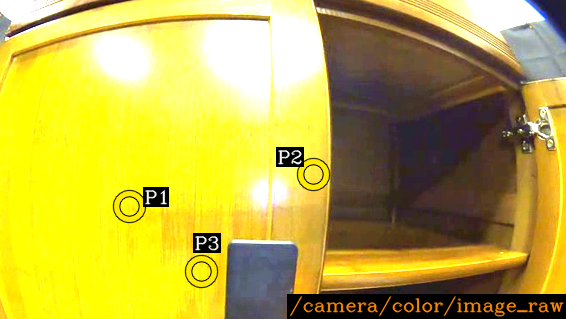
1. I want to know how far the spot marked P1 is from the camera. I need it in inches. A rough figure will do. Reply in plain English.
Maybe 5 inches.
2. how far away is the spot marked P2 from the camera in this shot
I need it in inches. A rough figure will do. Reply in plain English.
Roughly 6 inches from the viewpoint.
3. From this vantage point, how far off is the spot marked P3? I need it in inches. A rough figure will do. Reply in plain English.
Roughly 5 inches from the viewpoint.
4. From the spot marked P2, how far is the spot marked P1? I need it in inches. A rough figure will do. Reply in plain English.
Straight line: 4 inches.
